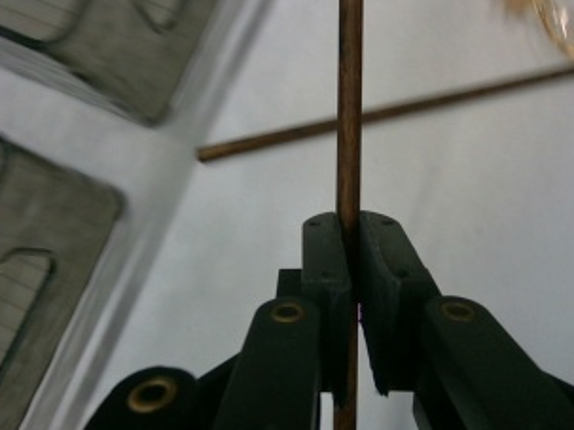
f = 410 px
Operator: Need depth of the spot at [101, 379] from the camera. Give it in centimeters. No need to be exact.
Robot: 20 centimeters.
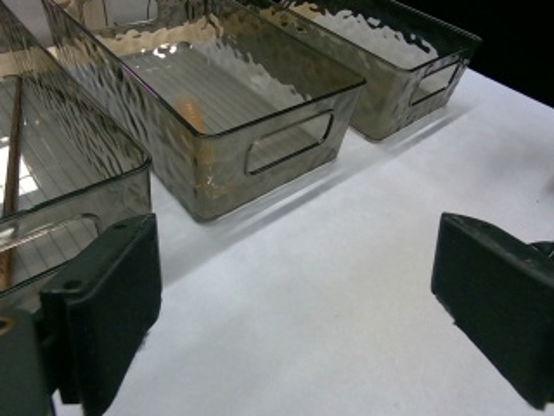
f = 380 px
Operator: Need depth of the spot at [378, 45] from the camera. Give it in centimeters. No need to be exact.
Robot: 48 centimeters.
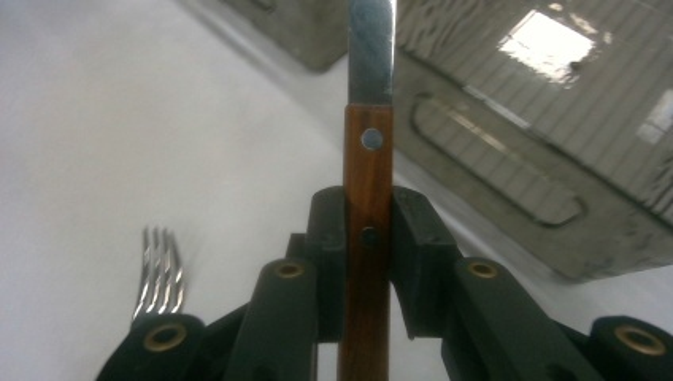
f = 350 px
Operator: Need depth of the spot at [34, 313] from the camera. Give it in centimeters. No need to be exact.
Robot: 18 centimeters.
